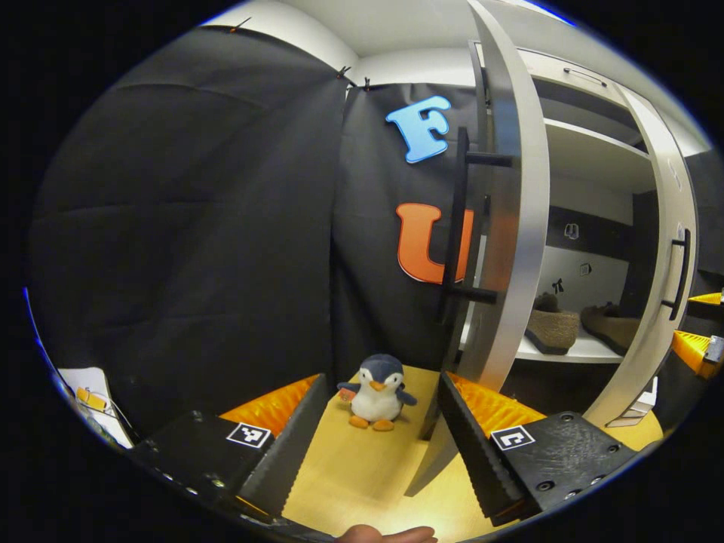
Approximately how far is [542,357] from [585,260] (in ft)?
1.224

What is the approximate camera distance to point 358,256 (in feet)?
2.800

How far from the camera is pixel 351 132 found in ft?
2.644

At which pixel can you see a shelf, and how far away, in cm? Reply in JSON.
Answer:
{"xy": [575, 350], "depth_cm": 27.3}

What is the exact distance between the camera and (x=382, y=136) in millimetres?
799

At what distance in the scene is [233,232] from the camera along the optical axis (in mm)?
552

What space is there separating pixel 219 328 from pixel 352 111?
1024 mm

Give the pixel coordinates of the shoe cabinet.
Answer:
(590, 188)

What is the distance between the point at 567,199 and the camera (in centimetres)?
42.2

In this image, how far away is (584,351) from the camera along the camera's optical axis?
260 mm

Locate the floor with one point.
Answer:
[356,468]

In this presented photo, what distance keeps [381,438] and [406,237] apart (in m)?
0.705

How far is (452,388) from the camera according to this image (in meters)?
0.117

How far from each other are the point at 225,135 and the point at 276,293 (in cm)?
53.3

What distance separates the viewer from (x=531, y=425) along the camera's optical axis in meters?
0.058

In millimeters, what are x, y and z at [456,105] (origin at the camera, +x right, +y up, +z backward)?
(350, 771, -693)

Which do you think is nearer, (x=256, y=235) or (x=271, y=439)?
(x=271, y=439)

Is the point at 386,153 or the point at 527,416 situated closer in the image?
the point at 527,416

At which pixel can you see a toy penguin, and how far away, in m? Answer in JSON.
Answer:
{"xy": [375, 393], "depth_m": 0.469}

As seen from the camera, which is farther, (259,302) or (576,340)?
(259,302)

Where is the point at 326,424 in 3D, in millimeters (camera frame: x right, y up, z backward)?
(-100, -419, -472)
